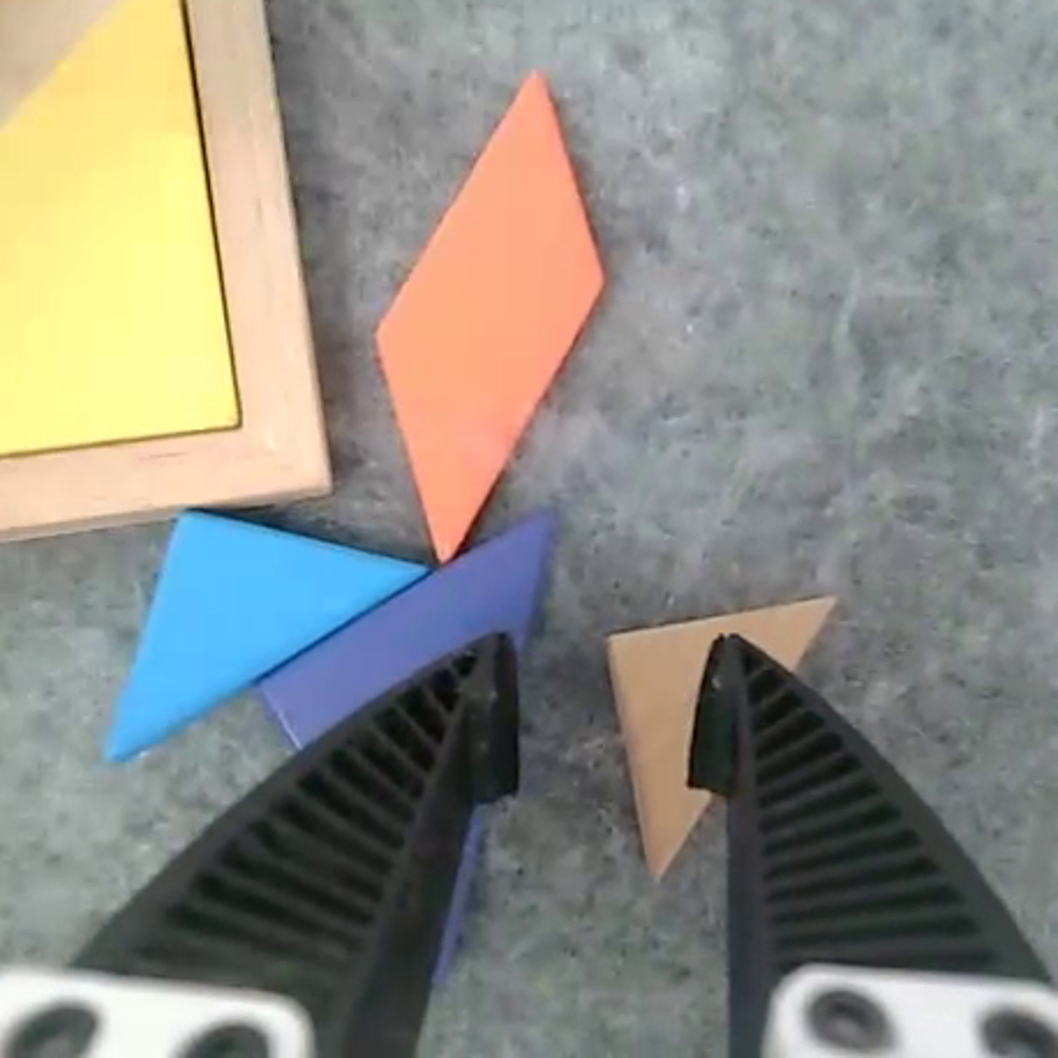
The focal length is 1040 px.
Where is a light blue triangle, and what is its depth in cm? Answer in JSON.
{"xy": [246, 594], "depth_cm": 14.3}
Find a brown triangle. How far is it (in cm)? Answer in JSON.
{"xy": [657, 664], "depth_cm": 15.3}
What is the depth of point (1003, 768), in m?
0.165
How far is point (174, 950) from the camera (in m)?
0.078
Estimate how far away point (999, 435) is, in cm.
17.1
